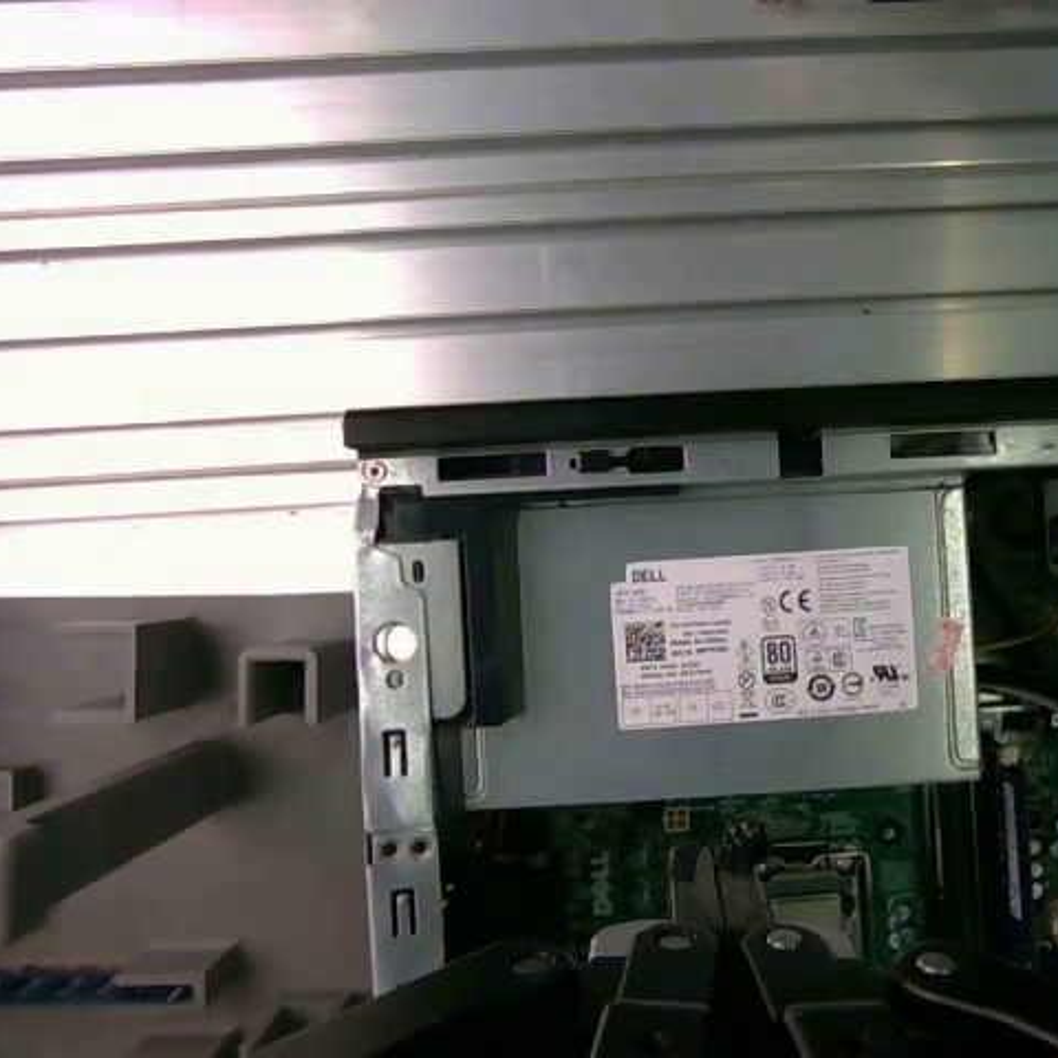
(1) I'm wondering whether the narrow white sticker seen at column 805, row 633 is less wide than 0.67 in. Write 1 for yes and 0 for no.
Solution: 0
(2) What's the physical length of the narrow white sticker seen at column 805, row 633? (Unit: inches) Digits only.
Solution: 3.0
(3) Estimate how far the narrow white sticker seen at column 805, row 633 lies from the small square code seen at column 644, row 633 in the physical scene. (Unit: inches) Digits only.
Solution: 1.6
